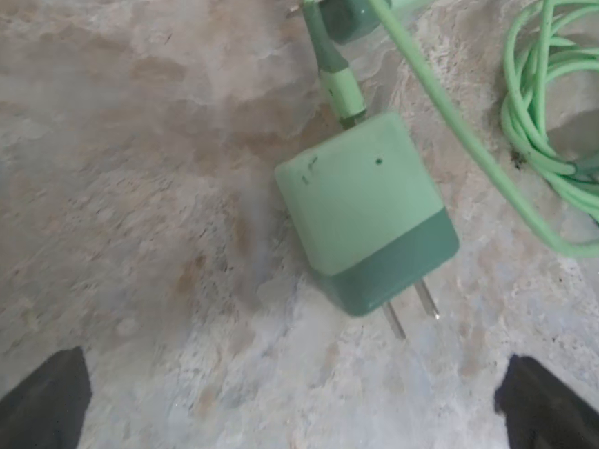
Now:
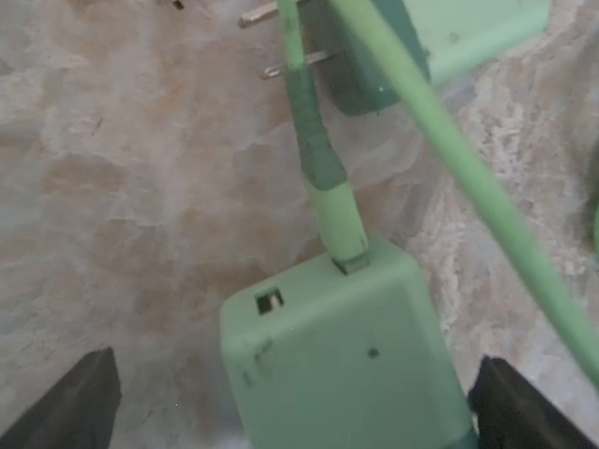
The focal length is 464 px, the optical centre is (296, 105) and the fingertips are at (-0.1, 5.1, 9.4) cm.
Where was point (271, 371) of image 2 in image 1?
[318, 173]
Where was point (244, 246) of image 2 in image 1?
[266, 121]
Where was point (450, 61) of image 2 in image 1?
out of view
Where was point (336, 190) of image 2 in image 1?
[341, 73]
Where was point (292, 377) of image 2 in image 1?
[331, 177]
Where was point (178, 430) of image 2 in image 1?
[224, 243]
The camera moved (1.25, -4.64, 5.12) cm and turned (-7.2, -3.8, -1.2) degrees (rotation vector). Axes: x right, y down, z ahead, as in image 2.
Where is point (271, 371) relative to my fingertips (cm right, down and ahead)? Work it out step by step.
Match in image 1: (318, 173)
Lens distortion: small
With the camera's turn undone = (318, 173) rotated by (7.2, 3.8, 1.2) degrees = (348, 115)
Shift in y = 115 - 371 = -256 px
Pixels from centre = 115 - 105 = 10 px
Depth = (focal length * move down - pixels from centre * move ahead) / shift = (464 * (-4.64) - 10 * 5.12) / (-256) = (-2152.96 - 51.2) / (-256) = -2204.16 / (-256) = 8.6 cm
Right of the camera ≈ -0.4 cm
Down from the camera ≈ 4.6 cm
Offset = (right, down, depth) - fingertips = (-0.4, 4.6, 8.6) - (-0.1, 5.1, 9.4) = (-0.3, -0.5, -0.8) cm
Between the fingers? yes
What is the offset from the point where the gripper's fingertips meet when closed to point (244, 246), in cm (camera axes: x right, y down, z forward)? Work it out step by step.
Match in image 1: (266, 121)
Lens distortion: small
With the camera's turn undone = (266, 121) rotated by (7.2, 3.8, 1.2) degrees = (297, 62)
Shift in y = 62 - 246 = -184 px
Pixels from centre = 62 - 105 = -43 px
Depth = (focal length * move down - pixels from centre * move ahead) / shift = (464 * (-4.64) - (-43) * 5.12) / (-184) = (-2152.96 - (-220.16)) / (-184) = -1932.8 / (-184) = 10.5 cm
Right of the camera ≈ -1.2 cm
Down from the camera ≈ 3.0 cm
Offset = (right, down, depth) - fingertips = (-1.2, 3.0, 10.5) - (-0.1, 5.1, 9.4) = (-1.1, -2.1, 1.1) cm
Between the fingers? no
